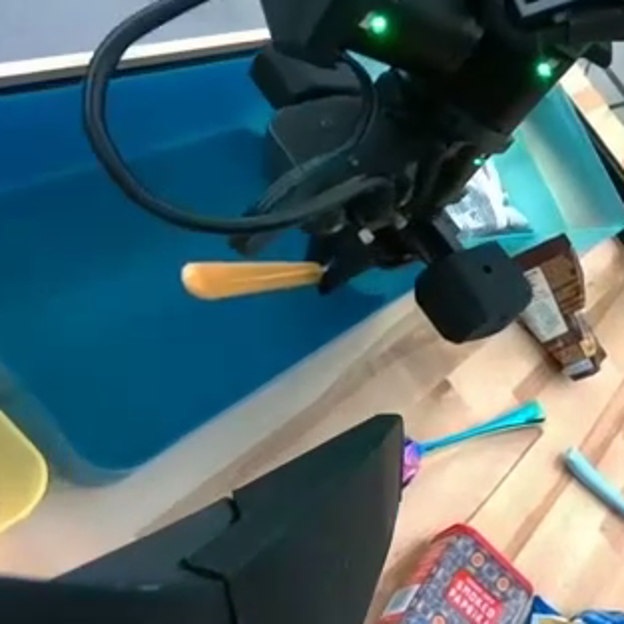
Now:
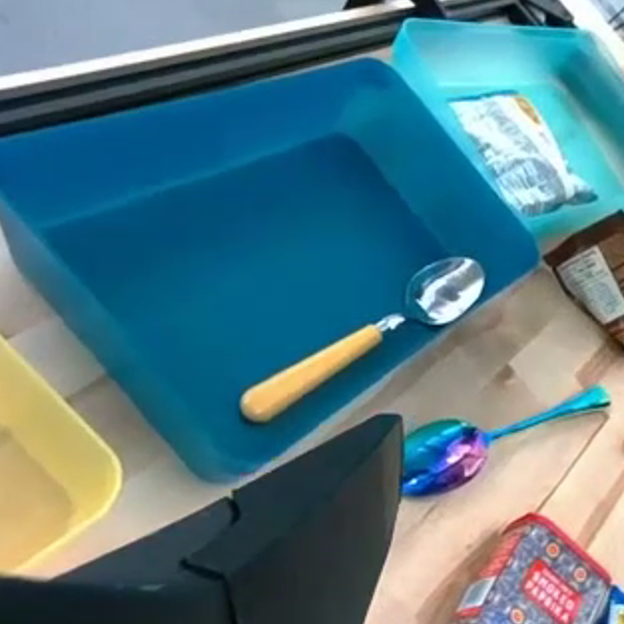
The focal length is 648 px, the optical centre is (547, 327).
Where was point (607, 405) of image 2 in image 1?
[541, 421]
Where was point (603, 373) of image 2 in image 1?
[539, 390]
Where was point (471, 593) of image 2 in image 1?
[395, 600]
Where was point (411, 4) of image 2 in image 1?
hidden
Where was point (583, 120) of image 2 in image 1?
[535, 143]
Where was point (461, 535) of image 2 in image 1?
hidden
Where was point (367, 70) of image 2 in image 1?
hidden
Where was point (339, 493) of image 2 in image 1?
on the gripper
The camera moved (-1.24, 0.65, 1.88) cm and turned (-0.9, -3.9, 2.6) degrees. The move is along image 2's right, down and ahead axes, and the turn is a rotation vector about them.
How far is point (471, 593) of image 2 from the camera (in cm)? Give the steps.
Match in image 1: (395, 600)
Lens distortion: small
Corrected for the turn = (395, 600) rotated by (0.9, 3.9, -2.6) degrees = (454, 590)
Shift in x = 454 - 471 = -17 px
Pixels from centre = 454 - 547 = -93 px
Depth = (focal length × move right - pixels from centre × move ahead) / shift = (648 × (-1.24) - (-93) × 1.88) / (-17) = (-803.52 - (-174.84)) / (-17) = -628.68 / (-17) = 37.0 cm
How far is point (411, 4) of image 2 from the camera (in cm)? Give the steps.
Match in image 1: hidden, so can't triangulate
Depth by eye ≈ 57.7 cm
